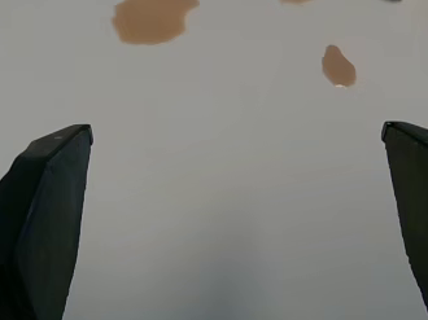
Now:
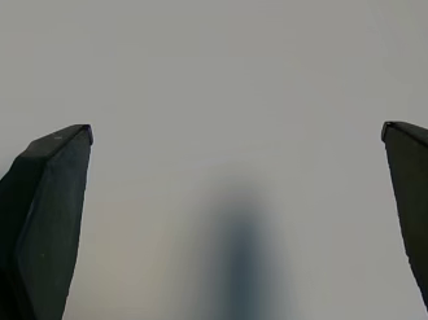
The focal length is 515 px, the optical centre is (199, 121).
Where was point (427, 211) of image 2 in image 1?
on the gripper
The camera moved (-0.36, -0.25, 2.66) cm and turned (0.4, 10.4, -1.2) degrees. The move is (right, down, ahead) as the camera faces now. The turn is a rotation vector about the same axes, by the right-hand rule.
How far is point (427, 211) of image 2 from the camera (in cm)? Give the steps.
Same point in image 1: it moves with the camera, so can't triangulate
Estimated depth ≈ 10.0 cm
